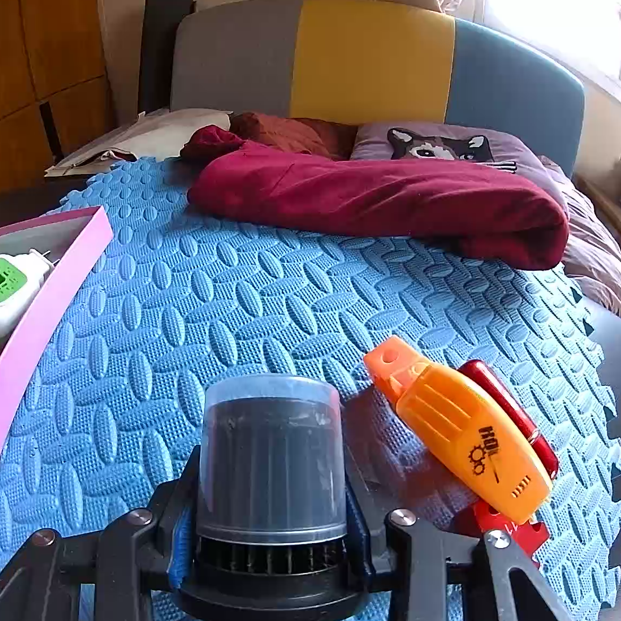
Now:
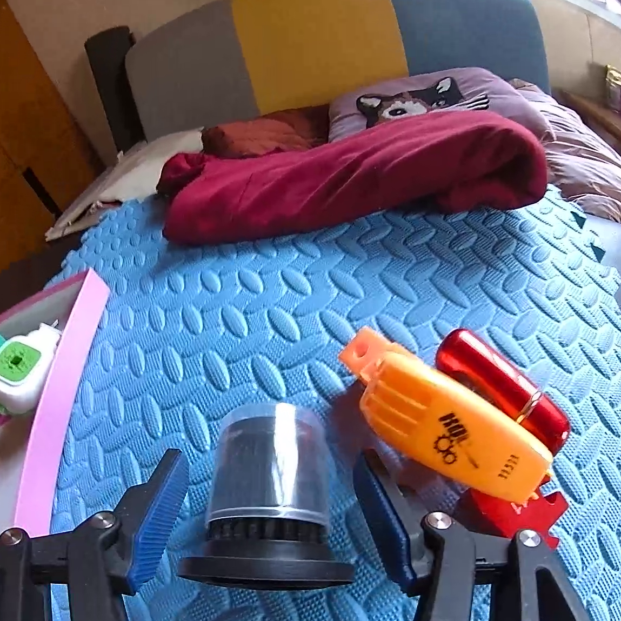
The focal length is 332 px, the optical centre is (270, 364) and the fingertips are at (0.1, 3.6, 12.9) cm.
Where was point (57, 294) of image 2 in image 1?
[56, 224]
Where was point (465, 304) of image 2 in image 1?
[473, 341]
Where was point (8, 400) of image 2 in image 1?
out of view
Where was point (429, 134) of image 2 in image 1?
[473, 181]
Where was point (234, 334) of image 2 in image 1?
[247, 311]
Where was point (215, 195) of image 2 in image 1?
[252, 173]
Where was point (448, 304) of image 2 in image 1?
[458, 336]
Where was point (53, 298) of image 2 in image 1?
[51, 227]
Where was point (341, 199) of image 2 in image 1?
[377, 214]
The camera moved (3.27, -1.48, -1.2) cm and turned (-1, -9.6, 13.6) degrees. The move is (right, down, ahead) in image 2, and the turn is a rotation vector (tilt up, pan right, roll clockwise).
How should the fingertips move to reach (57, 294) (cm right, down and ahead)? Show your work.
In image 1: (56, 224)
Lens distortion: too large to triangulate
Estimated depth ≈ 25.9 cm
Right of the camera ≈ -19.9 cm
Down from the camera ≈ -6.6 cm
From the fingertips = (right, down, depth) - fingertips = (-19.9, -6.6, 25.9) - (0.1, 3.6, 12.9) = (-20.0, -10.2, 13.0) cm
Between the fingers? no
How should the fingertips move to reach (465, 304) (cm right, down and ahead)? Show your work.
In image 1: (473, 341)
Lens distortion: too large to triangulate
Estimated depth ≈ 16.5 cm
Right of the camera ≈ 11.2 cm
Down from the camera ≈ -3.5 cm
From the fingertips = (right, down, depth) - fingertips = (11.2, -3.5, 16.5) - (0.1, 3.6, 12.9) = (11.1, -7.1, 3.6) cm
Between the fingers? no
